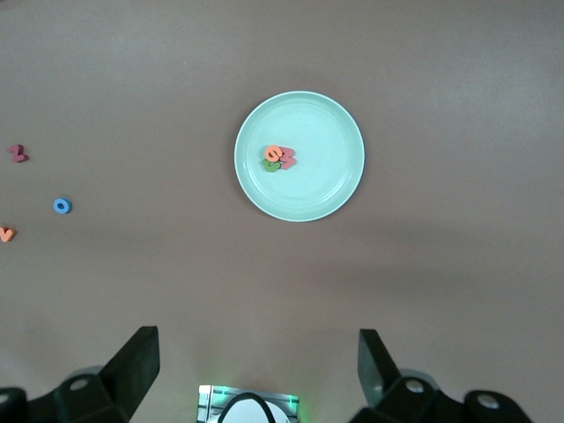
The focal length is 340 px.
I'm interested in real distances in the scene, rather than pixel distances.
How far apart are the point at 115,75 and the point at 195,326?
0.443 metres

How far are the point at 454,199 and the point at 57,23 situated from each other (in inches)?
26.22

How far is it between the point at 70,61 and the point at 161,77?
0.137 m

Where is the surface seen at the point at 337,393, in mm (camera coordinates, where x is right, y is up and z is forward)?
(104, -356, 667)

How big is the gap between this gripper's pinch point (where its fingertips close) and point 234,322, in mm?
489

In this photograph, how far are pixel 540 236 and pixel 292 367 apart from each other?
50.2 centimetres

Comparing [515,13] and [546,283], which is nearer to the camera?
[515,13]

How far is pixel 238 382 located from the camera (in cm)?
66.2

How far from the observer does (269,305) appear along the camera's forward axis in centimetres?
61.5

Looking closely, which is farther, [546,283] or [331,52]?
[546,283]

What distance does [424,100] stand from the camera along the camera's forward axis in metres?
0.520

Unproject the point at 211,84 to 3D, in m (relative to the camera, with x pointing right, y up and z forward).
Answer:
(-0.111, 0.195, 0.514)

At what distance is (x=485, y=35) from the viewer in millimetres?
495

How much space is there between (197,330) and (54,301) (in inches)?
10.44

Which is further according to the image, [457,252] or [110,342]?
[110,342]

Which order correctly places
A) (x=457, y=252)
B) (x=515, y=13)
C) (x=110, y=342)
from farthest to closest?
1. (x=110, y=342)
2. (x=457, y=252)
3. (x=515, y=13)

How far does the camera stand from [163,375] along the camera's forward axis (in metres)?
0.658

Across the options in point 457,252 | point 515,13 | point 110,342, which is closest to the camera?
point 515,13

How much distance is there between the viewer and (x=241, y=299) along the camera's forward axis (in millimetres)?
612

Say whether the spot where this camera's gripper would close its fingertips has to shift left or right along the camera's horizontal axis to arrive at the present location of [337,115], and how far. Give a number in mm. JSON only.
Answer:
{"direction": "right", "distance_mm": 90}

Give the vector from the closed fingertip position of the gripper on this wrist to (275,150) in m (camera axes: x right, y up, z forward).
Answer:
(-0.003, 0.156, 0.363)

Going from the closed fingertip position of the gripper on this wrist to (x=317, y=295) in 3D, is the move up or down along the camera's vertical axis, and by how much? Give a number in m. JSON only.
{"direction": "down", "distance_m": 0.088}

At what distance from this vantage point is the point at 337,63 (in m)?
0.506

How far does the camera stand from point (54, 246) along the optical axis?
1.924 feet

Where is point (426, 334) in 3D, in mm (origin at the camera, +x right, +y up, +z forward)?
(264, -226, 631)

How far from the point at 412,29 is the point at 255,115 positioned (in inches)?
10.30

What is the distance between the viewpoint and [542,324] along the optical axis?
2.051 ft
